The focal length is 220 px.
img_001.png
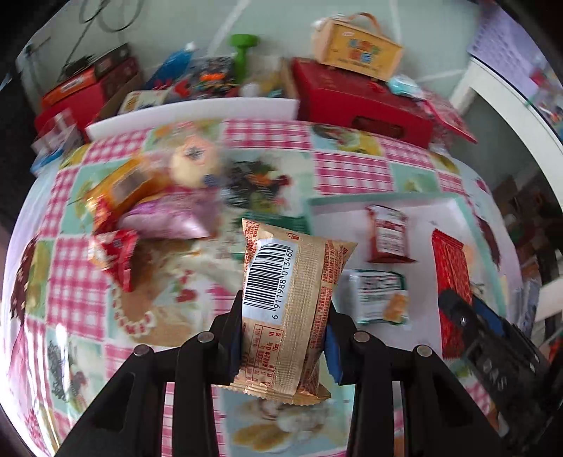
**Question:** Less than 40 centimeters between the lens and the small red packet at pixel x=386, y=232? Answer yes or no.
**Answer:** Yes.

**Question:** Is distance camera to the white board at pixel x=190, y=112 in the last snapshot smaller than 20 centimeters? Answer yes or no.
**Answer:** No.

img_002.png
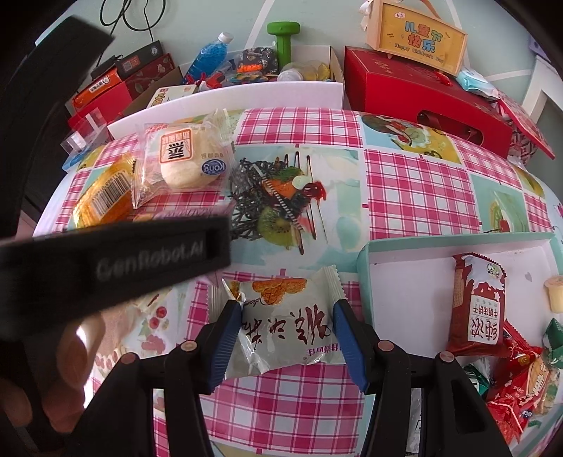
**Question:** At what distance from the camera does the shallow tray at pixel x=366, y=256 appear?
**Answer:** 12.5 centimeters.

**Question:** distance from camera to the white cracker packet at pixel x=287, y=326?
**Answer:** 11.1 centimeters.

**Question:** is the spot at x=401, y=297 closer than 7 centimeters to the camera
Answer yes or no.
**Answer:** No.

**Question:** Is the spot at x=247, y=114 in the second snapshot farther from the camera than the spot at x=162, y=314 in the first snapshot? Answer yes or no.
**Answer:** Yes.

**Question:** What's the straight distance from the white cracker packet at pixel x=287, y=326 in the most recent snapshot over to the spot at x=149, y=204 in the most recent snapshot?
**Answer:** 17.6 centimeters.

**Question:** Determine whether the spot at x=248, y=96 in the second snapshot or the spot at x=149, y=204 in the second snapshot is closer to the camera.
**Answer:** The spot at x=149, y=204 in the second snapshot.

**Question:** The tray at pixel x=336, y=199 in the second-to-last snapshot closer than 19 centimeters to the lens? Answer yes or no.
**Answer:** No.

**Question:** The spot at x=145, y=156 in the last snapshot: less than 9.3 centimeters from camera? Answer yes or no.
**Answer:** No.

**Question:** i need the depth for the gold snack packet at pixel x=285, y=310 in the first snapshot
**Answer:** 9.1 centimeters.

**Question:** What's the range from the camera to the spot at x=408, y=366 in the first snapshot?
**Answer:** 6.4 centimeters.

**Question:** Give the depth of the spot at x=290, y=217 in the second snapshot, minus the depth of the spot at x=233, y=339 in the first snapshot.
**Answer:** 8.6 centimeters.

